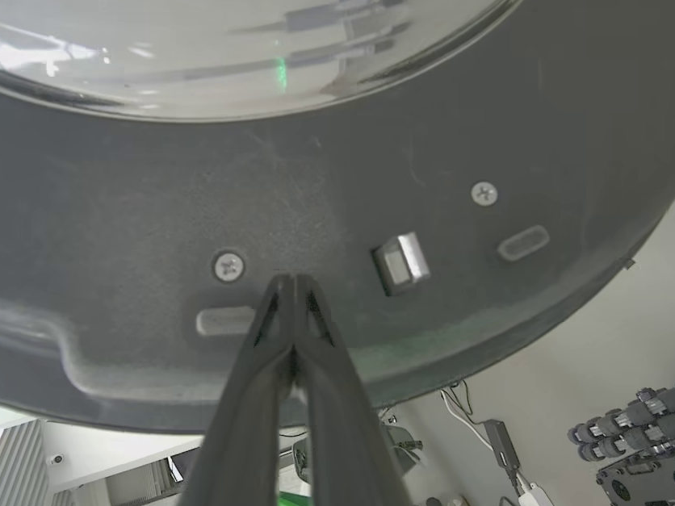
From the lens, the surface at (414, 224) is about 144 millimeters away.
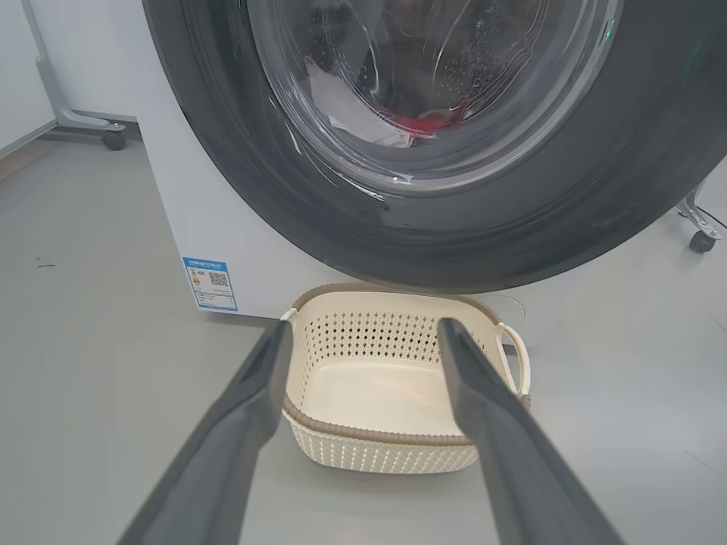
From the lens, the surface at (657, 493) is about 426 millimeters away.
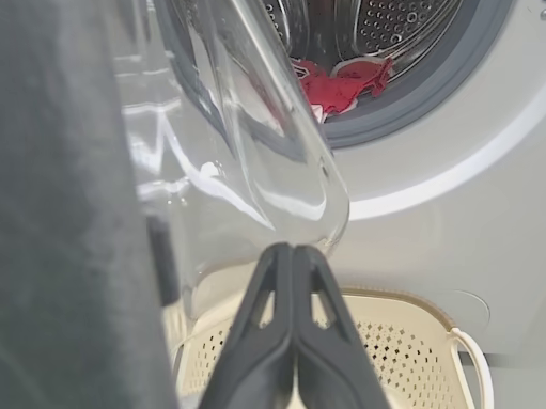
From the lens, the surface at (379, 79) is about 443 millimeters away.
